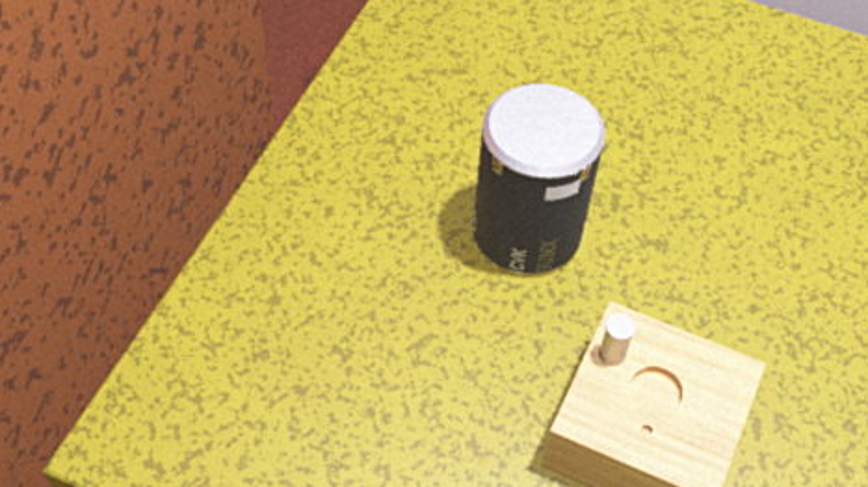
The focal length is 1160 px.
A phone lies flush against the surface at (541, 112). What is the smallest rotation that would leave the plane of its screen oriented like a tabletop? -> 0 degrees.
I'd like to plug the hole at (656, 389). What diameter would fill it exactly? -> 0.030 metres.
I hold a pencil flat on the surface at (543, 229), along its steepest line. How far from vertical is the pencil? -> 0 degrees.
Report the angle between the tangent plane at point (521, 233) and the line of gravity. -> 0 degrees.
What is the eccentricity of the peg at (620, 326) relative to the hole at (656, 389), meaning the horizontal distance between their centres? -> 0.032 metres.
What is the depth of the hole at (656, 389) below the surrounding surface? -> 0.008 metres.
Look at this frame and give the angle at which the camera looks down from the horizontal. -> 54 degrees.
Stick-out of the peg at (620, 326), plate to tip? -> 0.031 metres.
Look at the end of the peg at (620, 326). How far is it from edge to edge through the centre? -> 0.016 metres.
